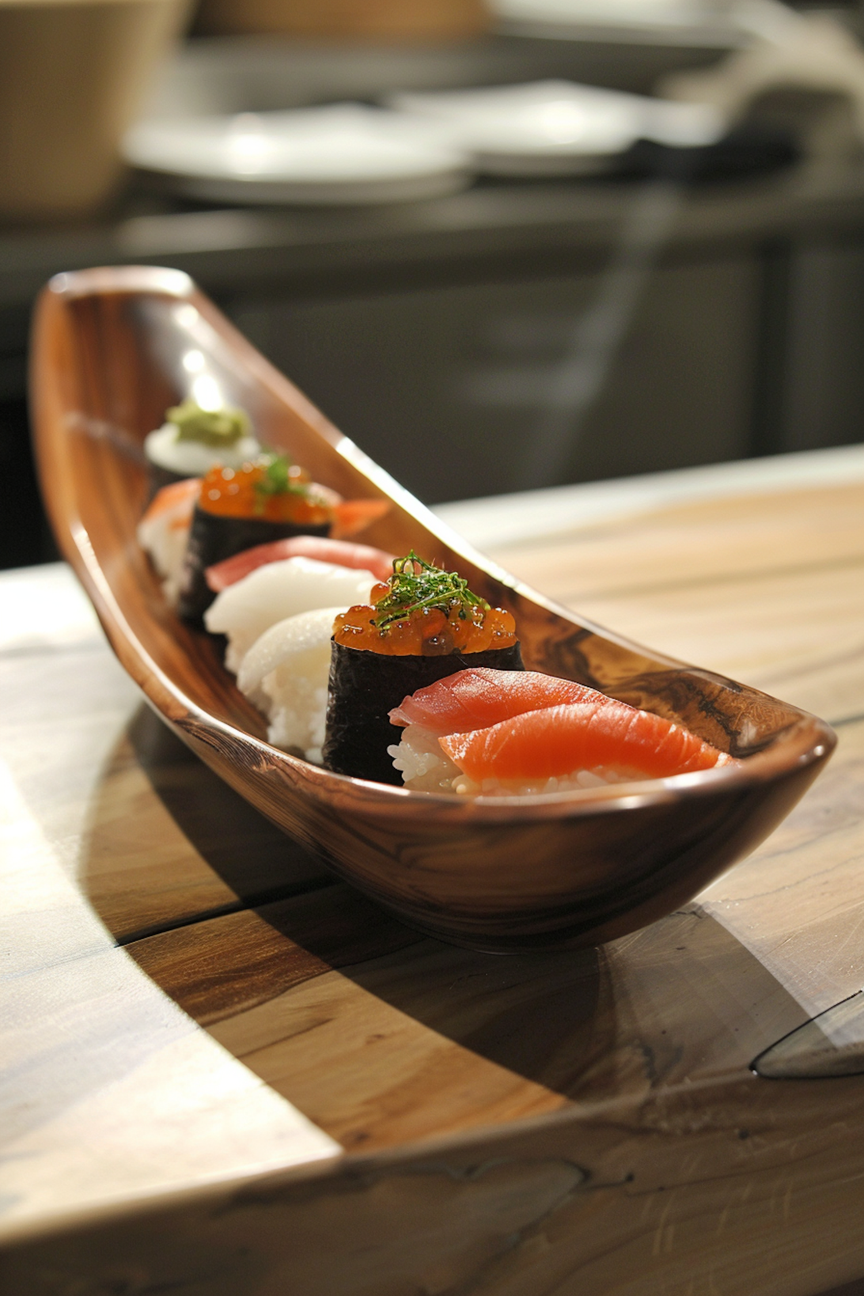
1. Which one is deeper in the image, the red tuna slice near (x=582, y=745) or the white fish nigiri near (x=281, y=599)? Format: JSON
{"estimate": "white fish nigiri"}
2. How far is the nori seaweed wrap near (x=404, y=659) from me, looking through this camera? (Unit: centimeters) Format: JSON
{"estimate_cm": 49.4}
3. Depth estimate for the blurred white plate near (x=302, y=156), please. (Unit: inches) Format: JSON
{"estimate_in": 49.4}
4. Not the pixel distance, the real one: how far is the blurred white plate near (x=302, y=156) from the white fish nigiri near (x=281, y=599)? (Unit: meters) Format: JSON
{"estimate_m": 0.733}
